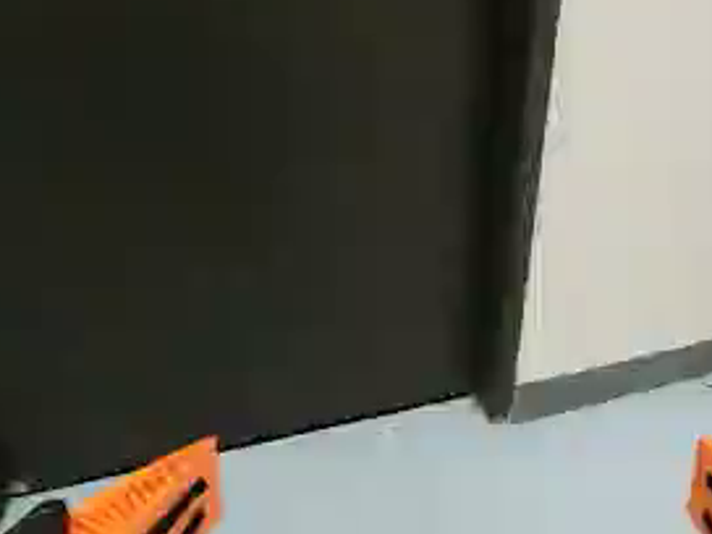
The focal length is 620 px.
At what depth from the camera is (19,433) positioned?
3.572ft

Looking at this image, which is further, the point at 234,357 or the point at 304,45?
the point at 234,357

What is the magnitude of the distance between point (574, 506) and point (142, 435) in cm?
75.8

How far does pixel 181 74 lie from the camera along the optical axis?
816 mm

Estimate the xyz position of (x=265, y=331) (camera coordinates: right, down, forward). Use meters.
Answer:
(-0.146, 0.110, 1.059)

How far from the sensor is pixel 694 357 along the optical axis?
1171 mm

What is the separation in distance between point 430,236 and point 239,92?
0.357 meters

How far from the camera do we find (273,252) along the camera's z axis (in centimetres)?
97.5

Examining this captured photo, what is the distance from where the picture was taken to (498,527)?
965mm

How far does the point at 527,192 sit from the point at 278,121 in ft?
1.185

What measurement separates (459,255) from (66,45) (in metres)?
0.605

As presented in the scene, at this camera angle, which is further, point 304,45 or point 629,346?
point 629,346

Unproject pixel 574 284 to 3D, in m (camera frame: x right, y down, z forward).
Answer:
(0.373, 0.030, 1.030)

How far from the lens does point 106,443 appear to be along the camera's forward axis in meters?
1.136

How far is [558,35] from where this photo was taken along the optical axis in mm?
772

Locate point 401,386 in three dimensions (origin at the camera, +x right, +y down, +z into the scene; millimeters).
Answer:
(89, 231, 1186)

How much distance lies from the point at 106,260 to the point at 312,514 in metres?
0.511

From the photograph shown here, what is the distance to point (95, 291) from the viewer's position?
0.968 metres

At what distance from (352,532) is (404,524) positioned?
0.280ft

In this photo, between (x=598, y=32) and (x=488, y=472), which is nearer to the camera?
(x=598, y=32)

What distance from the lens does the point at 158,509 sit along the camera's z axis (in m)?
0.152
